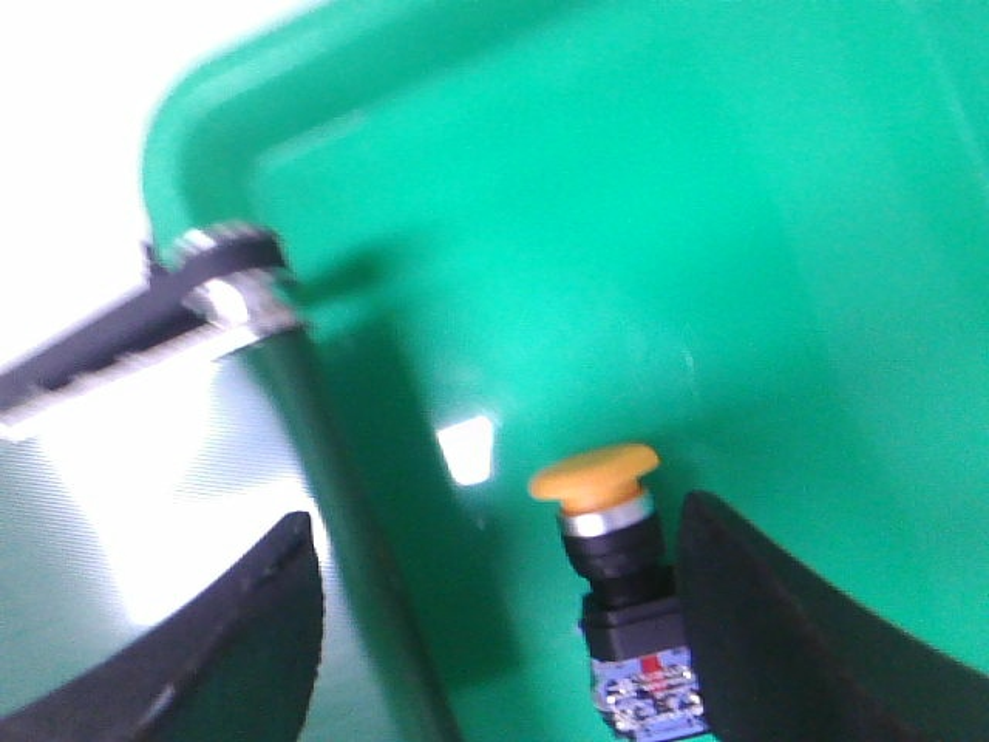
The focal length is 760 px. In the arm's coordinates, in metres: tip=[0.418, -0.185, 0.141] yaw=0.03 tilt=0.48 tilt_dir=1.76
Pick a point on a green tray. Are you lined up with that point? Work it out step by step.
Green tray: pixel (685, 228)
Spot straight below the gripper: (539, 497)
Gap right in the image ≈ 0.047 m
Gap up in the image ≈ 0.083 m
Image right, in the arm's axes = (cos(yaw), sin(yaw)) = (cos(0.03), sin(0.03)) = (1.000, 0.030)
Image up, in the arm's axes = (-sin(yaw), cos(yaw)) = (-0.030, 1.000)
Move = gap right * image right + gap up * image up = 0.047 * (1.000, 0.030) + 0.083 * (-0.030, 1.000) = (0.045, 0.084) m
Goal = tip + move = (0.418, -0.185) + (0.045, 0.084) = (0.463, -0.101) m
Length of the move = sqrt(0.045^2 + 0.084^2) = 0.095 m
Lined up (within 0.02 m)? 0.095 >= 0.02, so no
